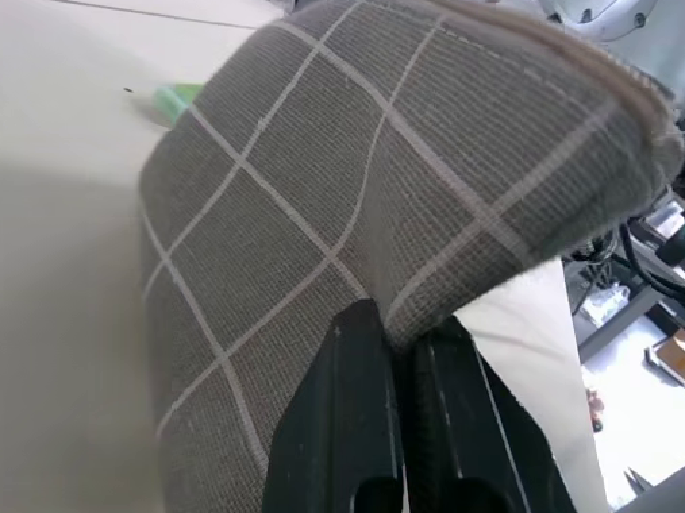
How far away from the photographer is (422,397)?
0.067 m

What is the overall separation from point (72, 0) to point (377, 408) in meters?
0.351

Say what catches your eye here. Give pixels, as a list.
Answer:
- light green marker (180, 97)

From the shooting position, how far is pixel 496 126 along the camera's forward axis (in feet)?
0.252

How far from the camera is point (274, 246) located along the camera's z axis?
0.126 meters

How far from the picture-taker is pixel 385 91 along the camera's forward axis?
0.108 meters

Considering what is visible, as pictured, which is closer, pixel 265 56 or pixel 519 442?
pixel 519 442

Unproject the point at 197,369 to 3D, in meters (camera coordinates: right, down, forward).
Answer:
(-0.035, 0.027, 0.128)

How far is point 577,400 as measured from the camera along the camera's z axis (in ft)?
1.010

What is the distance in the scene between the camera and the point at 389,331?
0.252 feet

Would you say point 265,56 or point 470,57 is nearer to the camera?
point 470,57

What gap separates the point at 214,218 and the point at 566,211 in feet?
0.328

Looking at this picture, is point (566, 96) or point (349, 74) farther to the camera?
point (349, 74)

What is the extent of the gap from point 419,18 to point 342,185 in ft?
0.122

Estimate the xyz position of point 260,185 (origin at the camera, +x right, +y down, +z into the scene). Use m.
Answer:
(-0.021, -0.018, 0.137)

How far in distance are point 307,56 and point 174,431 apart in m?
0.100

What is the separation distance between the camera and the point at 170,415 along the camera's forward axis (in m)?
0.132

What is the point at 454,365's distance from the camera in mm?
68
